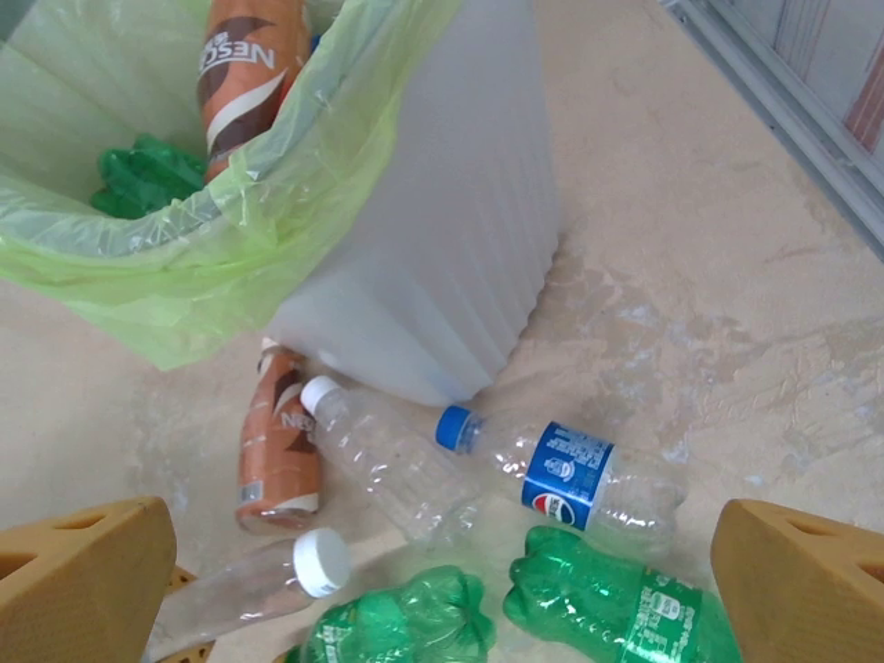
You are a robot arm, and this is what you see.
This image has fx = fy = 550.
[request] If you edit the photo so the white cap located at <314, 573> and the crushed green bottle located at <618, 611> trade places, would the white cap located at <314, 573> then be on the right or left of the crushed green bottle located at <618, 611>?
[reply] right
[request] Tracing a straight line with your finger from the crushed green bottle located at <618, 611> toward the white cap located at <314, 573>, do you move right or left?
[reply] left
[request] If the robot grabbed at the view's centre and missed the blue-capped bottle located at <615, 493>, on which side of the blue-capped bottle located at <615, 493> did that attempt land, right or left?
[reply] left
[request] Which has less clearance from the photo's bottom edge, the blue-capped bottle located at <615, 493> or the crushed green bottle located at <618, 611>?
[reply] the crushed green bottle
